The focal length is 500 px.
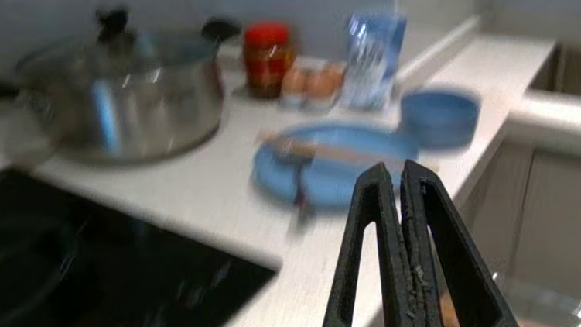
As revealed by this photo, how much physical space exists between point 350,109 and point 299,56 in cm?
17.6

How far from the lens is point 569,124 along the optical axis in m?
0.69

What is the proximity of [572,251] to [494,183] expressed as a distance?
7.10 inches

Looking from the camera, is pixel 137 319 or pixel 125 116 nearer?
pixel 137 319

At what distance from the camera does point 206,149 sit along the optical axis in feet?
2.40

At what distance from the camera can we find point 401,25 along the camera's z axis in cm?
78.8

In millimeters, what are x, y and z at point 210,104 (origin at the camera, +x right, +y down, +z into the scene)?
(-110, -81, 730)

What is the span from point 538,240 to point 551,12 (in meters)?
0.69

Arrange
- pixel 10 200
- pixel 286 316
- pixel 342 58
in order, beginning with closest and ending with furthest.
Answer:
pixel 286 316 < pixel 10 200 < pixel 342 58

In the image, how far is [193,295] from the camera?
1.482 ft

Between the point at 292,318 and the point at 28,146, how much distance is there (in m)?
0.51

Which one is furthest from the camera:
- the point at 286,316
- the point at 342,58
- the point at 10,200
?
the point at 342,58

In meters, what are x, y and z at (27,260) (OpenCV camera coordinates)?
(-0.255, 0.096, 0.519)

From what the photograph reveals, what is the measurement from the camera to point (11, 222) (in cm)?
58.4

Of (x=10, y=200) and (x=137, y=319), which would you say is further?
(x=10, y=200)

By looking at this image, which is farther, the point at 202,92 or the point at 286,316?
the point at 202,92

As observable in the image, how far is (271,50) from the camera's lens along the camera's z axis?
85.5 centimetres

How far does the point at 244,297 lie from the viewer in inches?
17.49

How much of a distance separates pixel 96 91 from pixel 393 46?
43.1cm

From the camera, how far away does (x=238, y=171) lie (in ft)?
2.18

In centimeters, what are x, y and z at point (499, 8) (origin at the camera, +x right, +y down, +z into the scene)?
(55.4, -41.2, 130.3)

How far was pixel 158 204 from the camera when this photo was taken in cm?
61.1

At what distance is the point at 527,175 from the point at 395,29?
0.32 metres
